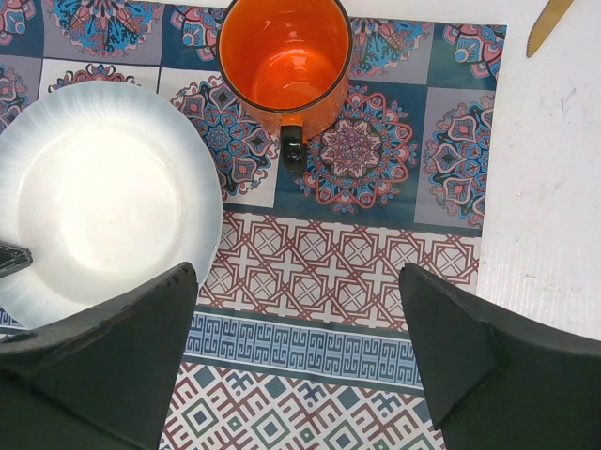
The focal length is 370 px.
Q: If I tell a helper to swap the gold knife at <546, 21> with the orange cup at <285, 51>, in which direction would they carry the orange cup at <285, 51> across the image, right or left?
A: right
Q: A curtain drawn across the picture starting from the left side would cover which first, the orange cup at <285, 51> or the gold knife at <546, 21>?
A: the orange cup
